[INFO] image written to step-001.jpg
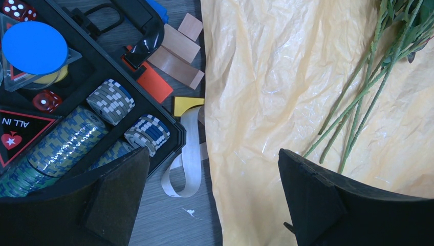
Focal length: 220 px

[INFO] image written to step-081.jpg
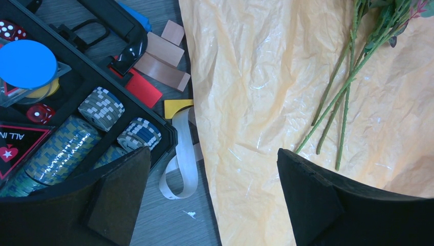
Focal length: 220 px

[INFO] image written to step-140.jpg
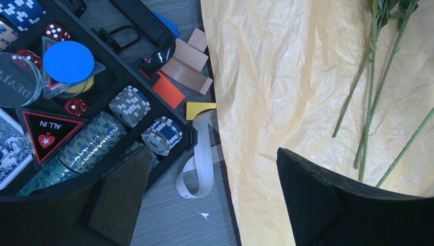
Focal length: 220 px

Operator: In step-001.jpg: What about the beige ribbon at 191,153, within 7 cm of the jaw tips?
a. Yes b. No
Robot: b. No
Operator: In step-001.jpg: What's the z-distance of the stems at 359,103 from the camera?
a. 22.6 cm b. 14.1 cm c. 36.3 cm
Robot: c. 36.3 cm
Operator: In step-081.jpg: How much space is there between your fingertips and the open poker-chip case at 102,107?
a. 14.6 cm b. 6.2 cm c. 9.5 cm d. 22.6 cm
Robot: a. 14.6 cm
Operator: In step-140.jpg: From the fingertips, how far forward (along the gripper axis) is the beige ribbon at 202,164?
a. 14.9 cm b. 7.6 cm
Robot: b. 7.6 cm
